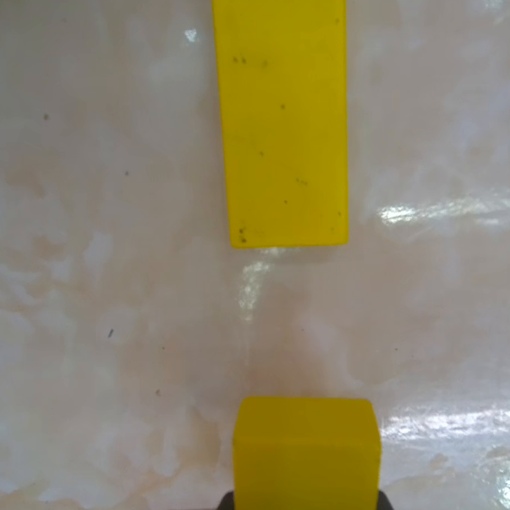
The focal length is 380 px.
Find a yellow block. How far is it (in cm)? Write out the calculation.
Location: (278, 8)
Endpoints: (220, 108), (345, 105)
Size in the image = √((345 - 220)² + (108 - 105)²) = 125 px
Real size ≈ 2.9 cm
Distance from the camera = focal length · real size / size in the image = 380 · 2.9 / 125 = 8.8 cm
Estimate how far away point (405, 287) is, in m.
0.112
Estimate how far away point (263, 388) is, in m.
0.120
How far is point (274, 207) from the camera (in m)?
0.092
